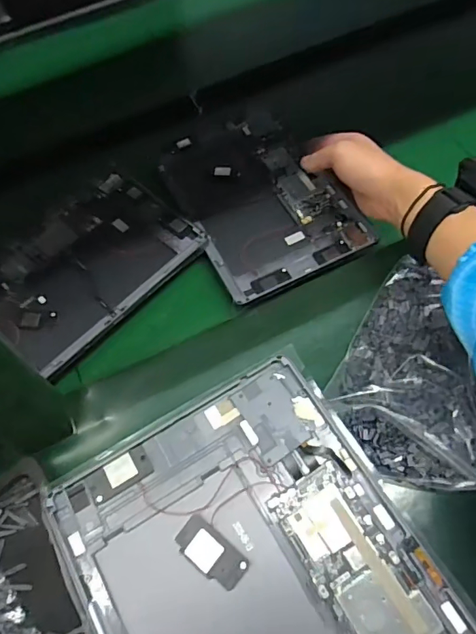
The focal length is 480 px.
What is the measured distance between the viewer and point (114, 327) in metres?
0.468

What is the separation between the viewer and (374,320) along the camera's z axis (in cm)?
45.2

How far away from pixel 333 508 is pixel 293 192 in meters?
0.369

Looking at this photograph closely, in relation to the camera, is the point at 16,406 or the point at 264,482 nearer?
the point at 264,482

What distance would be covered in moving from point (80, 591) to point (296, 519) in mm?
121

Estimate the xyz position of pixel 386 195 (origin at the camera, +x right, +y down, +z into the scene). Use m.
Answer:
(0.132, -0.108, 0.428)

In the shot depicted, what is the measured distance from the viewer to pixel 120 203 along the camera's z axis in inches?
21.32

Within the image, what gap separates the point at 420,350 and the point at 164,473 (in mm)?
263

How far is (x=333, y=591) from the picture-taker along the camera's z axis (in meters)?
0.250

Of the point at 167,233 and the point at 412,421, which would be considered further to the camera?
the point at 167,233

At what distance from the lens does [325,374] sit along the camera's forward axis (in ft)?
1.402

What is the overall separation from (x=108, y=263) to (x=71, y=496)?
27.9cm

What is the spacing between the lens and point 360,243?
502mm

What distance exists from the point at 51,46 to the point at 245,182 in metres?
0.538

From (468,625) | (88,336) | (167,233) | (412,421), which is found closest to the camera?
(468,625)

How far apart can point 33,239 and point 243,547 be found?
40.3 cm

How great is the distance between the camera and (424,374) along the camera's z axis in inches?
16.65

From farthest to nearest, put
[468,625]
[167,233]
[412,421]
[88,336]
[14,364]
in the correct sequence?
[167,233]
[88,336]
[412,421]
[14,364]
[468,625]

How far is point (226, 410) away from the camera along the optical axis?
11.63 inches

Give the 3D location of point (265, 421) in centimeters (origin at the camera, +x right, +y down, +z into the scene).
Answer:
(1.6, 6.3, 28.7)

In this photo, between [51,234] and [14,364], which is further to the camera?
[51,234]

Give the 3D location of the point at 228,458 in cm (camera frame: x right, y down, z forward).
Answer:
(-0.6, 8.3, 28.2)

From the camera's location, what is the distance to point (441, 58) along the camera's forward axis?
2.587 ft
